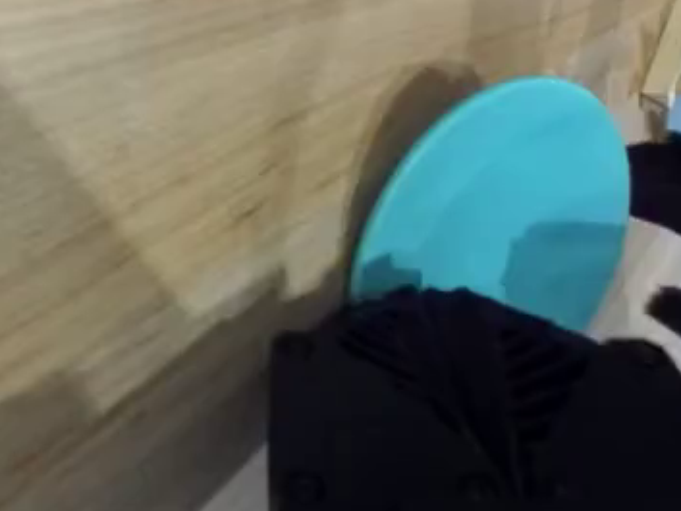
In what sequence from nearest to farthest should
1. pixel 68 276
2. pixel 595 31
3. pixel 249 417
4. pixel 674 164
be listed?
1. pixel 68 276
2. pixel 249 417
3. pixel 674 164
4. pixel 595 31

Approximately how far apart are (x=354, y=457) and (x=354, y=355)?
4.0 centimetres

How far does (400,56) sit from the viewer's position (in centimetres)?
19.9

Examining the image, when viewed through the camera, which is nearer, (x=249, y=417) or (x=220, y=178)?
(x=220, y=178)

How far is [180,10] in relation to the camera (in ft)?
0.421

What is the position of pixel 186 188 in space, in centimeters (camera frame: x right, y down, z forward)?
(-3.1, -1.4, 13.8)

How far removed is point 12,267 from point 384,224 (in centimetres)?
11.0

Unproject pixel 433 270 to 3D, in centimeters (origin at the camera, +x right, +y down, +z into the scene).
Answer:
(2.6, 0.4, 20.6)

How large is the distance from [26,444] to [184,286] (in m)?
0.044

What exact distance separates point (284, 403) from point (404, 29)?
113mm

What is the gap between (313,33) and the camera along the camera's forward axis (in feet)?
0.538

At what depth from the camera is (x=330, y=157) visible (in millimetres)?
180

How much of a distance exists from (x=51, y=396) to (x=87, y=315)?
0.051 ft

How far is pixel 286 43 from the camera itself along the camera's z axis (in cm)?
15.6

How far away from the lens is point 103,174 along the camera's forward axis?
0.120 meters

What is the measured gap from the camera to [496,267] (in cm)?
21.8

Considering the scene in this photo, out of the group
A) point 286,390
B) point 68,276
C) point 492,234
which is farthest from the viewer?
point 492,234

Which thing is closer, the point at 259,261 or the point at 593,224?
the point at 259,261

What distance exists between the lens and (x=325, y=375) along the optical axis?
0.150 meters

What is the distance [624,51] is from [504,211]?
226 millimetres

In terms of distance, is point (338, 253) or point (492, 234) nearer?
point (338, 253)

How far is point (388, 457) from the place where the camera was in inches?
4.93

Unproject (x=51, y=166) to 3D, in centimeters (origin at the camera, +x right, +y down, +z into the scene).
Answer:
(-4.8, -1.5, 11.1)
